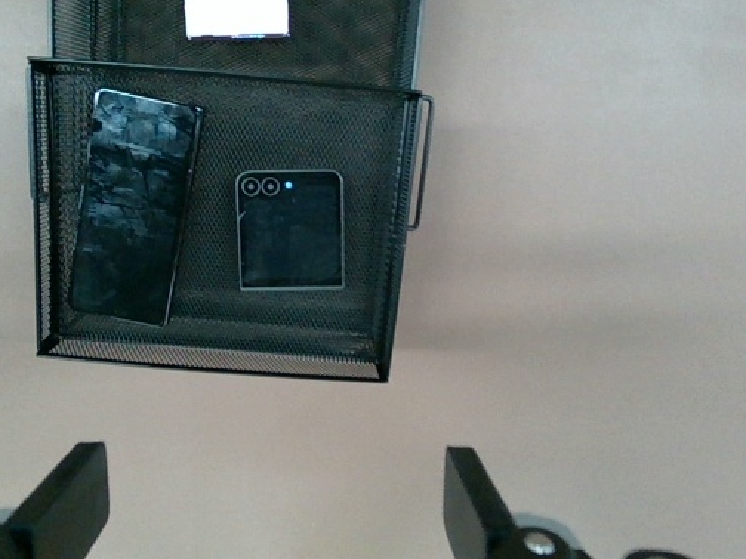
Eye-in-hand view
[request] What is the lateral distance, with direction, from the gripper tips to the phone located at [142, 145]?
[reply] 4.4 in to the left.
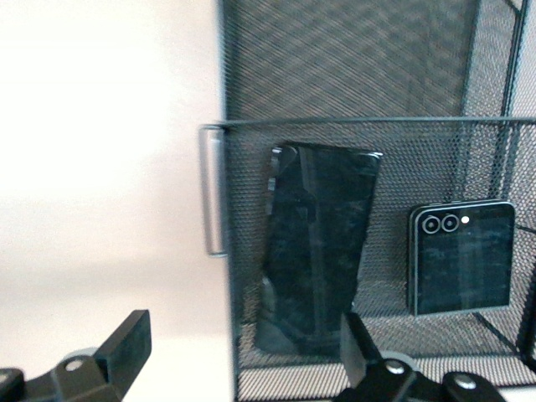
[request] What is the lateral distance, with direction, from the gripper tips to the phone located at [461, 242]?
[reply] 6.2 in to the right.
